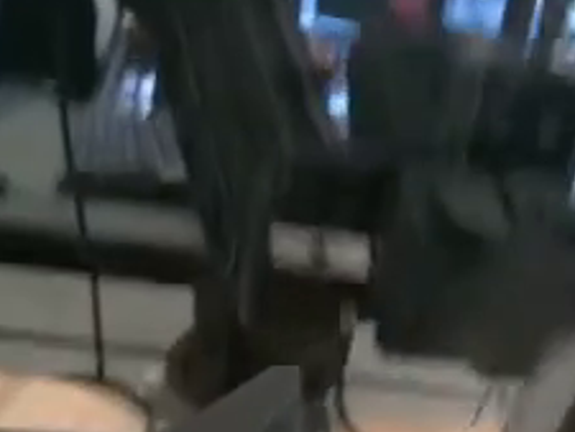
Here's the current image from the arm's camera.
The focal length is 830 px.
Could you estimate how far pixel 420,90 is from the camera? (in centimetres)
That's 33.7 centimetres.
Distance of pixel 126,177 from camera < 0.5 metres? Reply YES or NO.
NO.
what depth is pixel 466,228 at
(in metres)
About 0.246 metres.
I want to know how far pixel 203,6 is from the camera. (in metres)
About 0.480 metres.
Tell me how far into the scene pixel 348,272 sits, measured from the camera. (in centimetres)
About 27.9 centimetres from the camera.
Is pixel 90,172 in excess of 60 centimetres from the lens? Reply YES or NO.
YES.
